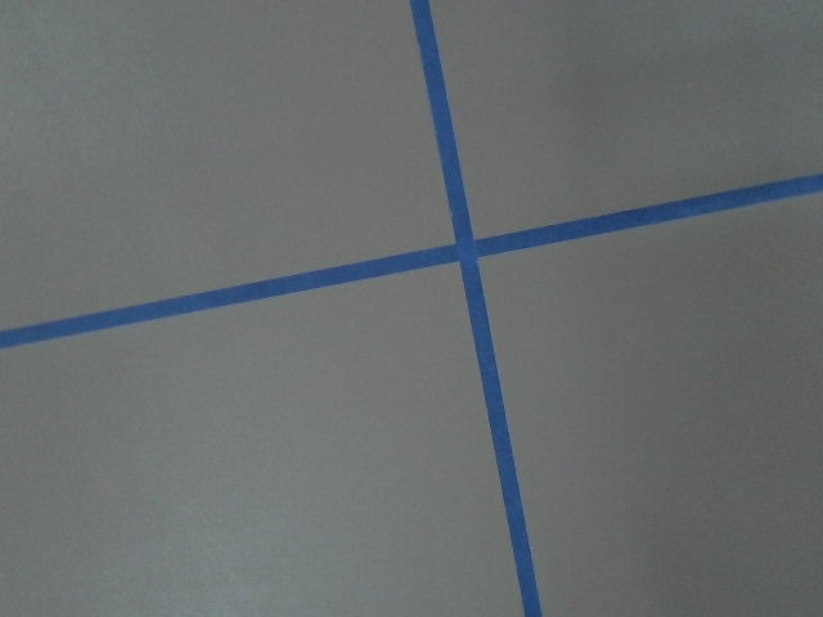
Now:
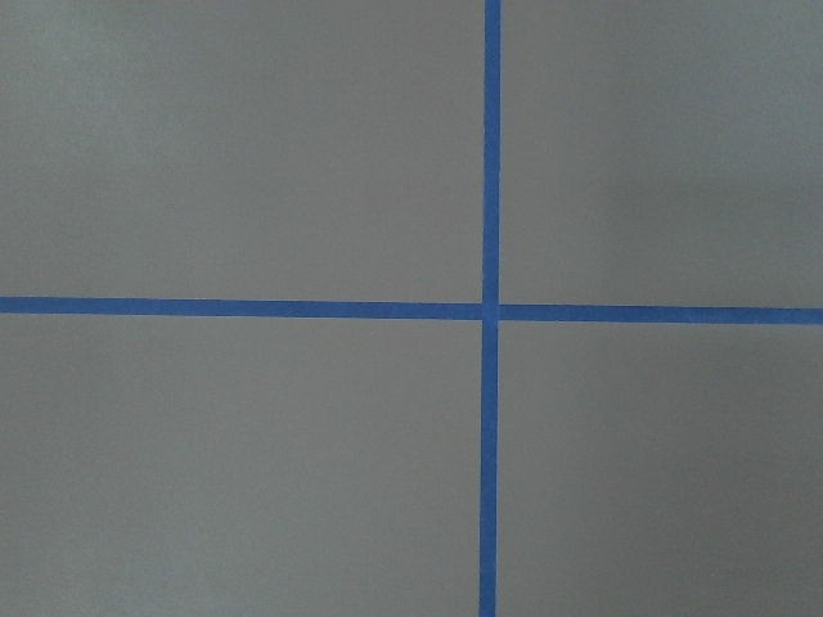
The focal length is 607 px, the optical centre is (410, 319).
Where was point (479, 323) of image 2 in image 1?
[457, 264]
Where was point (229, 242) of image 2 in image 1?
[176, 234]
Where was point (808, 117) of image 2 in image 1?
out of view
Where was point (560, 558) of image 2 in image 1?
[585, 486]
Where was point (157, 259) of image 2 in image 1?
[107, 267]
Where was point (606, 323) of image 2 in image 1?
[593, 237]
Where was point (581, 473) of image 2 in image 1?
[593, 398]
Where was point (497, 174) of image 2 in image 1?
[444, 96]
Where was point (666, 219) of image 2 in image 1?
[642, 106]
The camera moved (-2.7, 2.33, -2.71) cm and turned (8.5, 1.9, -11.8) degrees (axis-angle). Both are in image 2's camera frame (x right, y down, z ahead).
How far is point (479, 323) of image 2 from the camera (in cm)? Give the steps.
Same point in image 1: (457, 264)
Lens distortion: small
Corrected for the turn = (457, 264) rotated by (-8.5, -1.9, 11.8) degrees = (438, 362)
Disparity in x = 438 - 479 = -41 px
Pixels from centre = 438 - 410 = 28 px
Depth = (focal length * move right - pixels from centre * move ahead) / disparity = (607 * (-2.7) - 28 * (-2.71)) / (-41) = (-1638.9 - (-75.88)) / (-41) = -1563.02 / (-41) = 38.1 cm
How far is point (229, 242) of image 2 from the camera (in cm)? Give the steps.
Same point in image 1: (176, 234)
Lens distortion: small
Corrected for the turn = (176, 234) rotated by (-8.5, -1.9, 11.8) degrees = (170, 276)
Disparity in x = 170 - 229 = -59 px
Pixels from centre = 170 - 410 = -240 px
Depth = (focal length * move right - pixels from centre * move ahead) / disparity = (607 * (-2.7) - (-240) * (-2.71)) / (-59) = (-1638.9 - 650.4) / (-59) = -2289.3 / (-59) = 38.8 cm
